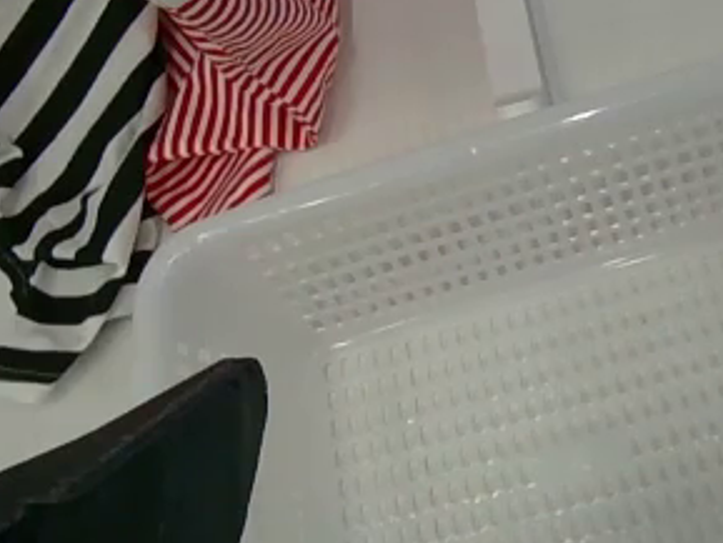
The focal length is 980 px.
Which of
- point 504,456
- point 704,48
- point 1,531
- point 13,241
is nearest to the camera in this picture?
point 1,531

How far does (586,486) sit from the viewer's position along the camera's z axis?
1.536ft

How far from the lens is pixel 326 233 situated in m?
0.48

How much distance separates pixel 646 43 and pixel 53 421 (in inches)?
15.96

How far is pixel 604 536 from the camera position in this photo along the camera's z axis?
45.7cm

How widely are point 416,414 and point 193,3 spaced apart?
0.23 m

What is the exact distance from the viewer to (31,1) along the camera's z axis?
1.985 feet

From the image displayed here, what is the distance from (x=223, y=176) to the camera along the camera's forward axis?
608mm

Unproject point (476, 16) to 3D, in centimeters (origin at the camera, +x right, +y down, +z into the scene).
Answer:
(7.0, -15.4, 58.7)

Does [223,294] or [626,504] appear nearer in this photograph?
[626,504]

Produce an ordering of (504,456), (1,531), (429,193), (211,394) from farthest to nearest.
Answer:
(504,456), (429,193), (211,394), (1,531)

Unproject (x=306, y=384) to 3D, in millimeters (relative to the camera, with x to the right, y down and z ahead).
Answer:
(-27, 59, 532)

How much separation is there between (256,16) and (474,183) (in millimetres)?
134

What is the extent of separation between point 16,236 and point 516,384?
12.93 inches

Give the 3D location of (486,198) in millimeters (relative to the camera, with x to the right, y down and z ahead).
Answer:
(59, -34, 458)

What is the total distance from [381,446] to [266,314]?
0.09 metres

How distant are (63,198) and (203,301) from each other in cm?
19.8

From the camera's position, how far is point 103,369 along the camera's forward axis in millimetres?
607

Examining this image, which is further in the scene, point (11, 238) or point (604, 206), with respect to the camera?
point (11, 238)

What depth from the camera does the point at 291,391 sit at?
1.722 feet

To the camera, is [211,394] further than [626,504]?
No

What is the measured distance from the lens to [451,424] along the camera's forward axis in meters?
0.51

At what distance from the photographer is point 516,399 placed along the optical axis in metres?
0.50
